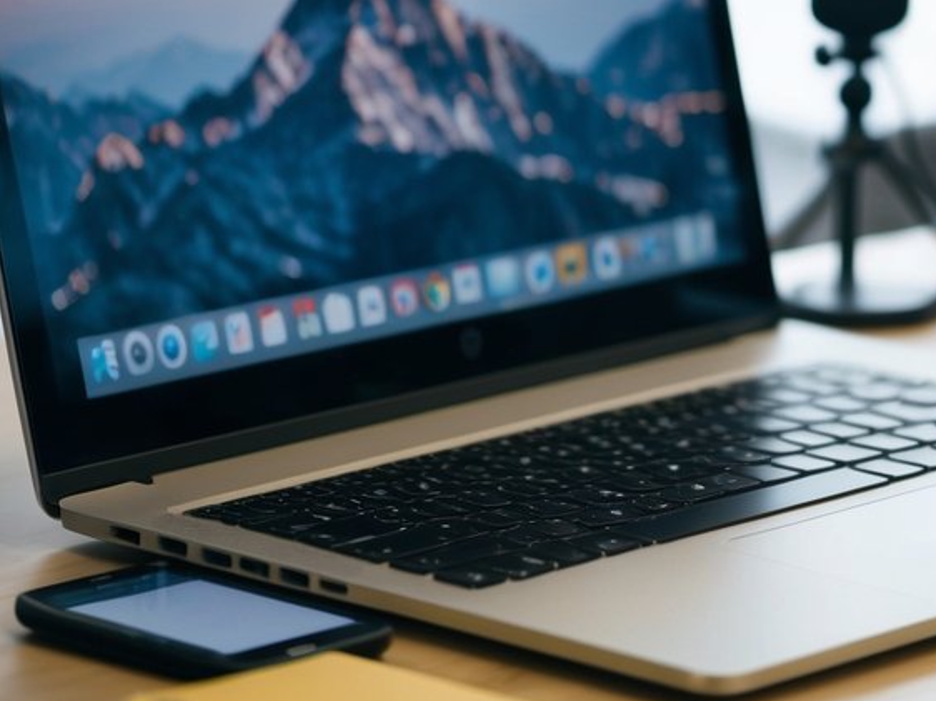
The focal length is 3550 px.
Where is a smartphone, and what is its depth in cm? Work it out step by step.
Location: (192, 621)
Edges: (14, 608), (387, 635)
Size in the image = sqrt((387 - 14)^2 + (635 - 608)^2) = 374 px
Actual size ≈ 10.6 cm
Distance = focal length * actual size / size in the image = 3550 * 10.6 / 374 = 100.6 cm
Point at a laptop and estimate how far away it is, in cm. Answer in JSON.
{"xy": [465, 188], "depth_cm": 125.3}
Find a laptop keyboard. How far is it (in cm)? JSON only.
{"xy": [650, 475], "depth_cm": 112.1}
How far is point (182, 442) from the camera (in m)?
1.139
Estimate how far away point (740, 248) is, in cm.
133.2
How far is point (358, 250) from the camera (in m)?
1.214
